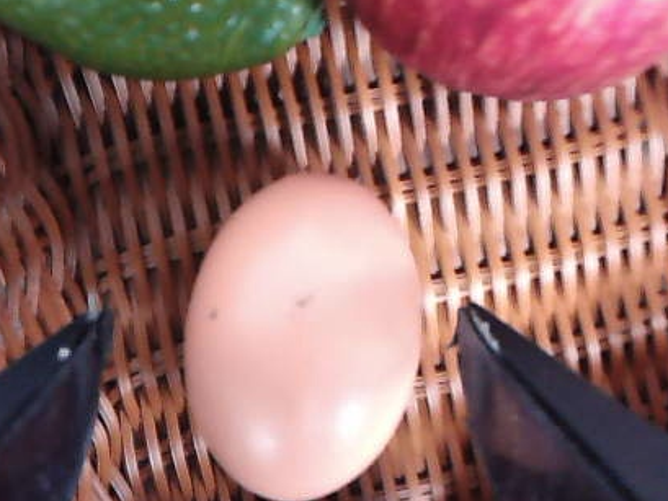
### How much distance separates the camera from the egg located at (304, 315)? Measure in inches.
4.8in

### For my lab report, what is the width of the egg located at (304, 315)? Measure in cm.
4.2cm

